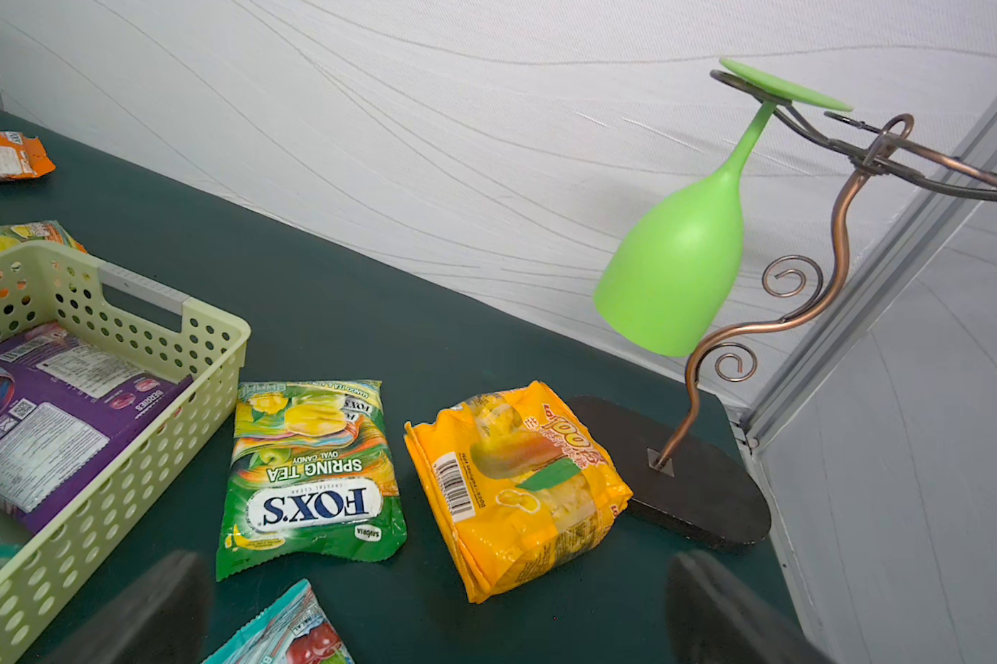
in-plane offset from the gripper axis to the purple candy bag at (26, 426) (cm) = left by 29 / down by 13
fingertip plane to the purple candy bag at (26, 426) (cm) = 21
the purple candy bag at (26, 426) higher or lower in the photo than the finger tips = higher
